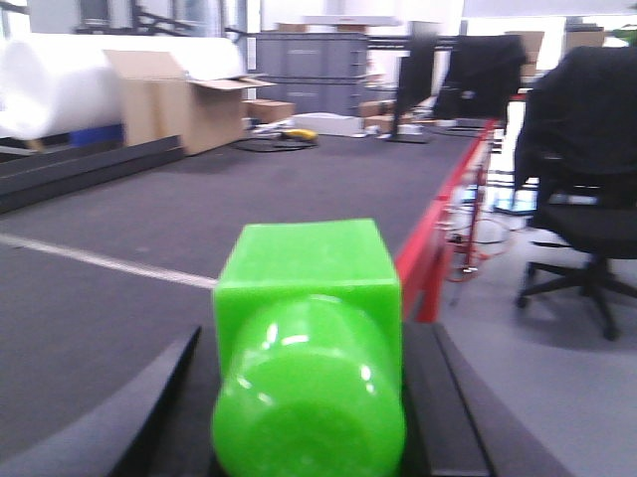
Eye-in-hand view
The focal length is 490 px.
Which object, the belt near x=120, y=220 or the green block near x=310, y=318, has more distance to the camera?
Out of the belt near x=120, y=220 and the green block near x=310, y=318, the one further from the camera is the belt.
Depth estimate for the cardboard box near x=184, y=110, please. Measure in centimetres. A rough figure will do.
The camera is separated from the cardboard box near x=184, y=110 by 162 centimetres.
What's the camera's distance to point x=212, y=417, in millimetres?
Looking through the camera, point x=212, y=417 is about 92 millimetres away.
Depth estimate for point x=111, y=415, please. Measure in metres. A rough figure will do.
The depth of point x=111, y=415 is 0.08 metres.
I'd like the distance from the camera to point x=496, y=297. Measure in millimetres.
The estimated depth of point x=496, y=297 from the camera is 2297 millimetres.
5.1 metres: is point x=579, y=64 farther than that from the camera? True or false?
false
